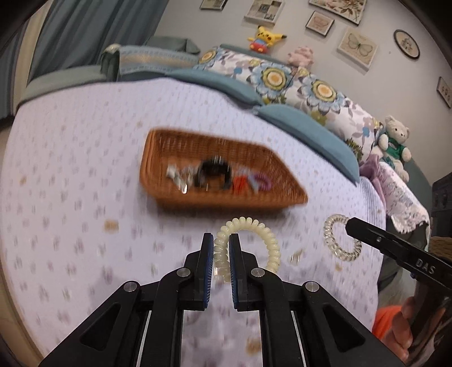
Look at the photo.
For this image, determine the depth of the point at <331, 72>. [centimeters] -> 87.3 centimeters
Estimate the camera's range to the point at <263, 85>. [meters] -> 0.920 meters
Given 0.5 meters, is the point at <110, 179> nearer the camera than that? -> yes
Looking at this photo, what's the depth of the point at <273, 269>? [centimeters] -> 11.5 centimeters
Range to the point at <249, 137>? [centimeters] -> 61.8 centimeters
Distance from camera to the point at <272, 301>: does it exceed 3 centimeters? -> yes
